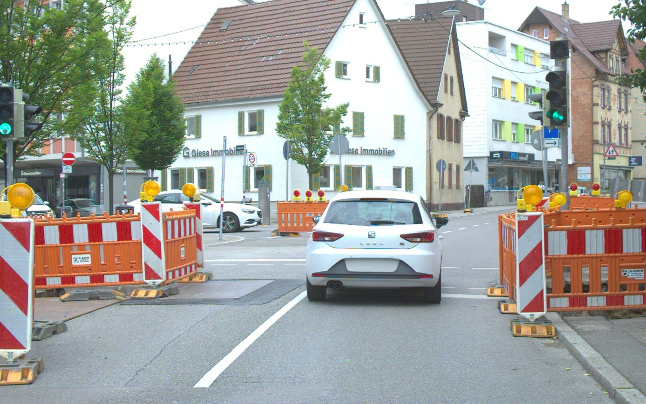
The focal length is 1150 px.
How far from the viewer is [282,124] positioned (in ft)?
170

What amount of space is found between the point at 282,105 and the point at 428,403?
4392 centimetres

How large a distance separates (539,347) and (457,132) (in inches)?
2175

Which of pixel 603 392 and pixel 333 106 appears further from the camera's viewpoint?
pixel 333 106

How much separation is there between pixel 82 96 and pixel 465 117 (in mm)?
42428

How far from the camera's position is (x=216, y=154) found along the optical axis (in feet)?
180

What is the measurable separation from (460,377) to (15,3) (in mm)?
17069

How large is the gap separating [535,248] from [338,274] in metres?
2.81

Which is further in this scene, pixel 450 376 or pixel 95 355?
pixel 95 355

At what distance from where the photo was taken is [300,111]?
49.0m

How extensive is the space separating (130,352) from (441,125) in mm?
53617

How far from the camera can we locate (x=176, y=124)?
47.9m

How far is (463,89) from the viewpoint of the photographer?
6775cm

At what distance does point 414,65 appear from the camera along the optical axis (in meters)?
56.3

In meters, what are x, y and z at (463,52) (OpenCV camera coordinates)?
(8.36, -8.49, 67.61)

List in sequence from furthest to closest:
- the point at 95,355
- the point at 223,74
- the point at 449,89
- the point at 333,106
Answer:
the point at 449,89, the point at 223,74, the point at 333,106, the point at 95,355

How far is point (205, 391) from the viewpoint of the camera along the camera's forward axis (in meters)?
8.63

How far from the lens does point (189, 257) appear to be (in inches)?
648

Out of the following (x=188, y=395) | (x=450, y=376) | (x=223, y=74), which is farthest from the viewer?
(x=223, y=74)

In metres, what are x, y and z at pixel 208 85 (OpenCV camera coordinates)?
(-5.50, -5.47, 56.66)

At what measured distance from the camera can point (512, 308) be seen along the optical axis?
13.7 m

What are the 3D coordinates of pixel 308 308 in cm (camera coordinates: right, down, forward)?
(-16, 136, 1417)
